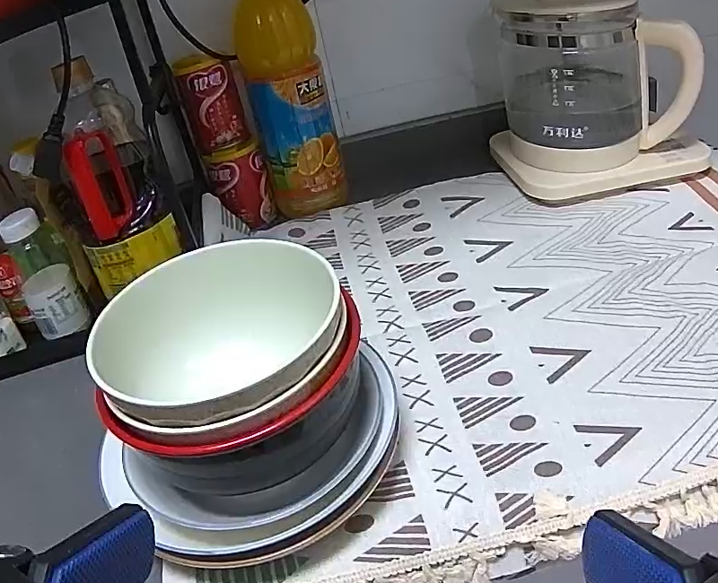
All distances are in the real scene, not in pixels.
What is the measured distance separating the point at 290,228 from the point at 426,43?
0.891 ft

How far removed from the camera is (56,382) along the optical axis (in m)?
0.584

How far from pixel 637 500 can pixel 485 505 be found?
98mm

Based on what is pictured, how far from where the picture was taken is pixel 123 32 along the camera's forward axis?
50.4cm

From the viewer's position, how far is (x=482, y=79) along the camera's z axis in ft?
2.552

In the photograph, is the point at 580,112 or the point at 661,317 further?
the point at 580,112

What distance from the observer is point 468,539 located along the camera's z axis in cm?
37.6

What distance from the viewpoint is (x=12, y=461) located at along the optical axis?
0.507 metres

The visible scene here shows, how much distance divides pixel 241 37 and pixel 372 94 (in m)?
0.192

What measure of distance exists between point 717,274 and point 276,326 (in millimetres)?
373

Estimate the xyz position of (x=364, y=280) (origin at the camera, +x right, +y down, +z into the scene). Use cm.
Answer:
(0.5, -1.0, 60.9)

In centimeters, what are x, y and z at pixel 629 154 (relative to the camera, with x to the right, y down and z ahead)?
(28.1, -14.7, 65.1)

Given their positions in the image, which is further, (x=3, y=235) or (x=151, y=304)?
(x=3, y=235)

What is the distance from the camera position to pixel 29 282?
0.594 metres

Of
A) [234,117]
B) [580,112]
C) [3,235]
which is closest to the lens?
[3,235]

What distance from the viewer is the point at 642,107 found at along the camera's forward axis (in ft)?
2.085

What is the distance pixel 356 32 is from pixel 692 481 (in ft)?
1.893

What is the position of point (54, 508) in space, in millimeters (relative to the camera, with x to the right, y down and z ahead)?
(-235, 162, 456)

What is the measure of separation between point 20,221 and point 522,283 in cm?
45.5

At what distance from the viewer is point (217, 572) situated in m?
0.377

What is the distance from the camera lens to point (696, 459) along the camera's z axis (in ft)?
1.264

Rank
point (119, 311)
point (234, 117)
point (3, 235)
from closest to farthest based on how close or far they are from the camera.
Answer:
1. point (119, 311)
2. point (3, 235)
3. point (234, 117)

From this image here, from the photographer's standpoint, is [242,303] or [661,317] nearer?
[242,303]
